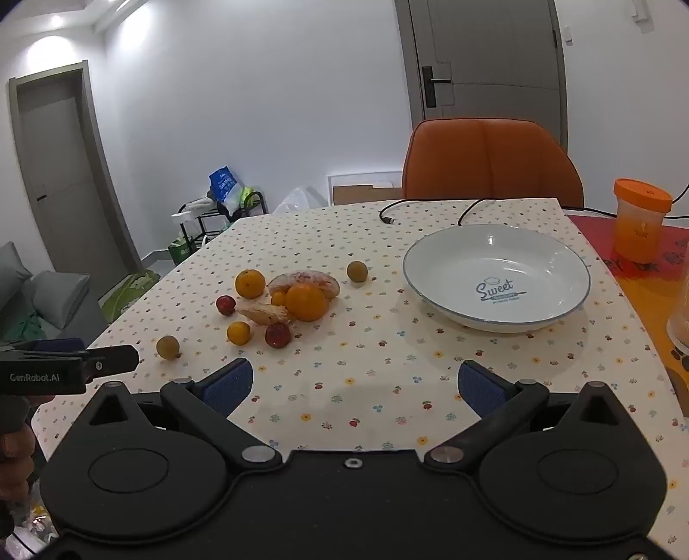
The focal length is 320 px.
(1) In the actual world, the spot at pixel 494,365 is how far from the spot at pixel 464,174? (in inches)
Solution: around 23.0 inches
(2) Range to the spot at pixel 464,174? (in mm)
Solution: around 708 millimetres
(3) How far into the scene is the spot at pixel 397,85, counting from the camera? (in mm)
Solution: around 1483 millimetres
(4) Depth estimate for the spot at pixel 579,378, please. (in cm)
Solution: around 21.5 centimetres
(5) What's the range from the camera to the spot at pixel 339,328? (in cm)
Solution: around 32.6 centimetres
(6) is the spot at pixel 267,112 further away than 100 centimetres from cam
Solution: yes
